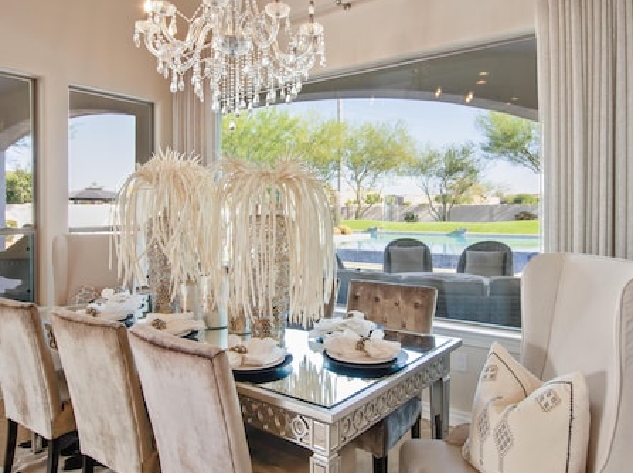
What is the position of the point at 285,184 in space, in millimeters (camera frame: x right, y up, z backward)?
(-122, 204, -1833)

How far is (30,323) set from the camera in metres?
1.95

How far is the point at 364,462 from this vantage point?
8.62 ft

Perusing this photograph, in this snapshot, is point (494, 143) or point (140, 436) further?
point (494, 143)

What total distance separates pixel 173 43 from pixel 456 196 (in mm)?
2081

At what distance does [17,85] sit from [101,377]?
118 inches

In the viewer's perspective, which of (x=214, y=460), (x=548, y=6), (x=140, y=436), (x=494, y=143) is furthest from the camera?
(x=494, y=143)

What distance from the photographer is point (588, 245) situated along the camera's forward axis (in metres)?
2.52

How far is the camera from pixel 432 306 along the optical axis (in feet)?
8.06

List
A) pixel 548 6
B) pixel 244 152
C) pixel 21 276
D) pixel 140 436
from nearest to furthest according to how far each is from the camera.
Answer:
pixel 140 436, pixel 548 6, pixel 21 276, pixel 244 152

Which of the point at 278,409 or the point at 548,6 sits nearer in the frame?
the point at 278,409

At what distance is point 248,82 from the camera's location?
12.0 ft

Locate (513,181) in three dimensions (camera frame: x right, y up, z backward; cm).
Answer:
(126, 35, -305)

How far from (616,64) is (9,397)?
342 centimetres

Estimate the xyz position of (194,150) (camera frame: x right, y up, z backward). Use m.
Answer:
(-1.19, 0.84, -4.56)

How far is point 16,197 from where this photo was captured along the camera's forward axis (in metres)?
3.64

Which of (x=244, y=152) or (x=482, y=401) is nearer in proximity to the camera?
(x=482, y=401)

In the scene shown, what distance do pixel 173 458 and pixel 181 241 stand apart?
0.90 m

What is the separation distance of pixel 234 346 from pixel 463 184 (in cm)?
209

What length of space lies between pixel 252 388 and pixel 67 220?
10.0 feet

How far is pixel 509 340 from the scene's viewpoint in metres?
2.98

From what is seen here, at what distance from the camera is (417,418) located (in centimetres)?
219

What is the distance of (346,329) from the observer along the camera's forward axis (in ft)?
6.66
